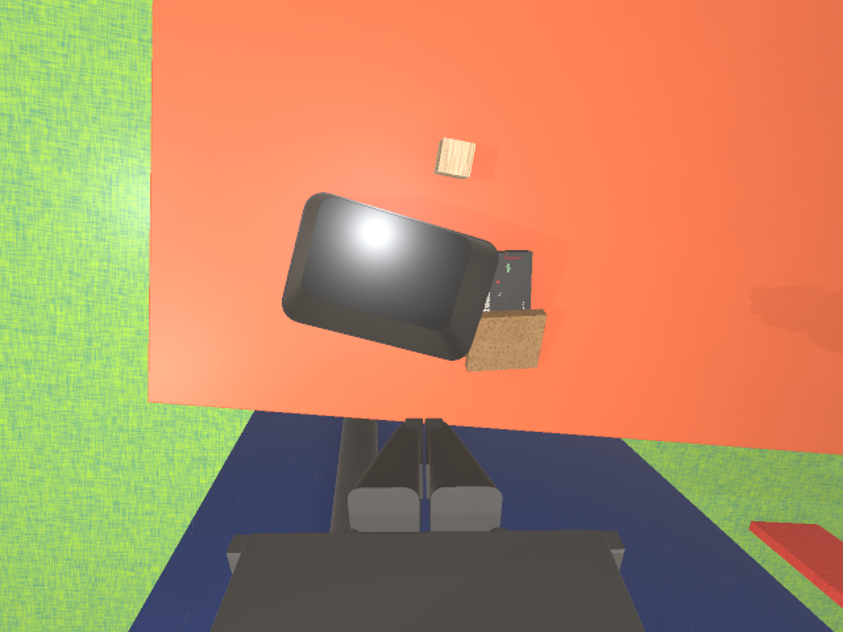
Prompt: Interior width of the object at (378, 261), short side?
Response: around 12.1cm

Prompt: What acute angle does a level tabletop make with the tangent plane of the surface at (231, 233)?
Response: around 0 deg

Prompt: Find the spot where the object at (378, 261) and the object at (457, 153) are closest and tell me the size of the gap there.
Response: around 5.6cm

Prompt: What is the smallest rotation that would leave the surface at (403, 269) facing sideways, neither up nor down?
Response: around 90 deg

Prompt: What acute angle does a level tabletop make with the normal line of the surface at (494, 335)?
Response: around 71 deg

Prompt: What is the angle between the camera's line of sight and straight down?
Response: around 14 deg

